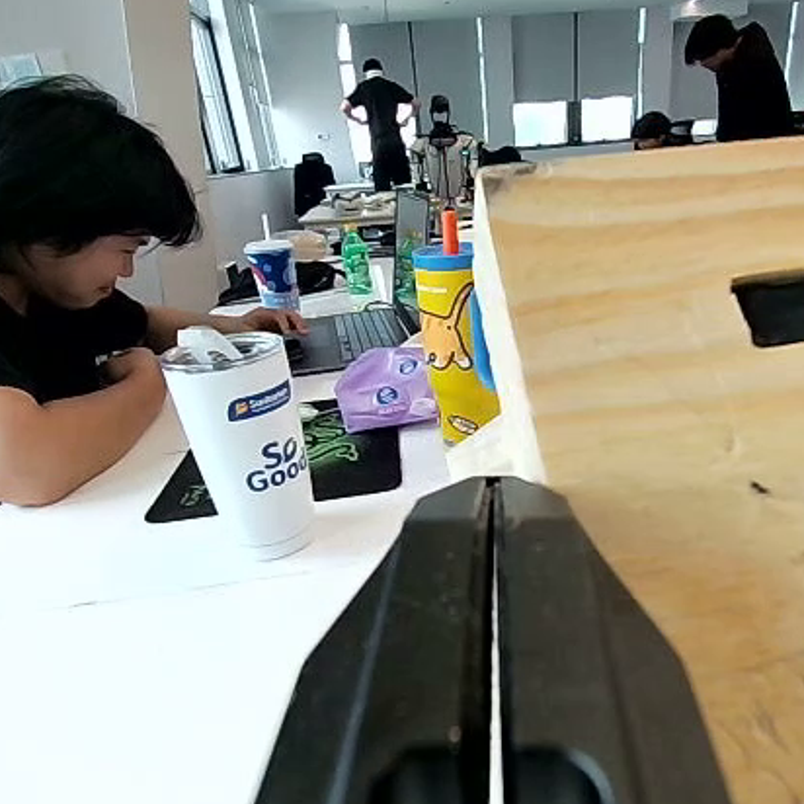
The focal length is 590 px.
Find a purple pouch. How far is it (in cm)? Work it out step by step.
Location: (381, 391)
Edge pixels: (377, 348), (390, 427)
Size in the image = sqrt((390 - 377)**2 + (427 - 348)**2) = 80 px
Physical size ~ 9.4 cm
Distance from the camera = focal length * physical size / size in the image = 590 * 9.4 / 80 = 69.3 cm
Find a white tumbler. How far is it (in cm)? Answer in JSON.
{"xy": [229, 383], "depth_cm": 41.3}
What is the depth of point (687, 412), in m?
0.098
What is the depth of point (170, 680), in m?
0.377
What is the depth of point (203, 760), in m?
0.324
